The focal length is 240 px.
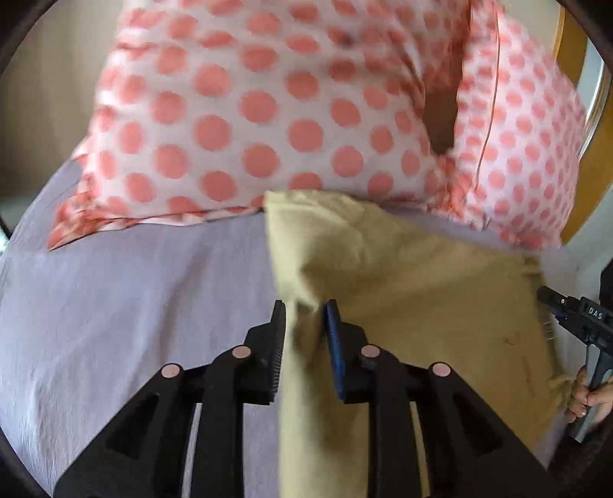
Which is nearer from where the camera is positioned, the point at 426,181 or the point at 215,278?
the point at 215,278

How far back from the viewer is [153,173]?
5.96 inches

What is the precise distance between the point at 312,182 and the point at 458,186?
23.0 centimetres

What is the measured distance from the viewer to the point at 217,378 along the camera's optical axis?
0.063 metres

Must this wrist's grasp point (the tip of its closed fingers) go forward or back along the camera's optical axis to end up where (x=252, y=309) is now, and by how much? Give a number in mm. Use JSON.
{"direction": "forward", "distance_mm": 23}

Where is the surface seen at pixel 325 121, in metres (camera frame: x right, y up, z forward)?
(0.016, 0.105, 0.171)

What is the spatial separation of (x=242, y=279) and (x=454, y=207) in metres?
0.275

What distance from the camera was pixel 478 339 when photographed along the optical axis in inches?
5.51

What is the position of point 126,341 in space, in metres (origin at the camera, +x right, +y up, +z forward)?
(-0.123, -0.062, 0.117)

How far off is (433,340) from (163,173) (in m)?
0.237

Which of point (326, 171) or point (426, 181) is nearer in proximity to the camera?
point (326, 171)

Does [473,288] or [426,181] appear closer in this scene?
[473,288]

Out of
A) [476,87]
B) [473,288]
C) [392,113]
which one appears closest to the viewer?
[473,288]

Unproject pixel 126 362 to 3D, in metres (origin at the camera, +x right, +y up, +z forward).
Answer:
(-0.119, -0.074, 0.108)

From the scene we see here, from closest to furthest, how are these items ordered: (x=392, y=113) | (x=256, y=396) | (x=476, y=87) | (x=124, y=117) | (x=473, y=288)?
(x=256, y=396) < (x=124, y=117) < (x=473, y=288) < (x=392, y=113) < (x=476, y=87)

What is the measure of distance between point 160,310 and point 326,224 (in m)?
0.130

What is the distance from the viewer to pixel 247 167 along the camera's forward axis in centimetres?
17.0

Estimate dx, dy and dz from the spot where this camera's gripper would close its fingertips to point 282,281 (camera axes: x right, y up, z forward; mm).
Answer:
(-14, 16, 8)

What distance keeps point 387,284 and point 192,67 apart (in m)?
0.220

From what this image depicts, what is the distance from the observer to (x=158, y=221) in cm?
17.7

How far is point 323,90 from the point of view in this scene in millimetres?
161

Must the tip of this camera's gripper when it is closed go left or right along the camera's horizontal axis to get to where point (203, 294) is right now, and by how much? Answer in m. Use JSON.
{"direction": "left", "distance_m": 0.072}

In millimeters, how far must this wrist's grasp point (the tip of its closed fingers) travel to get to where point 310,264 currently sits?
27

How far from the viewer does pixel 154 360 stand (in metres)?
0.116

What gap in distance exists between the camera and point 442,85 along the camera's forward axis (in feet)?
0.795

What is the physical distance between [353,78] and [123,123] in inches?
7.93

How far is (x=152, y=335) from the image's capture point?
126 mm
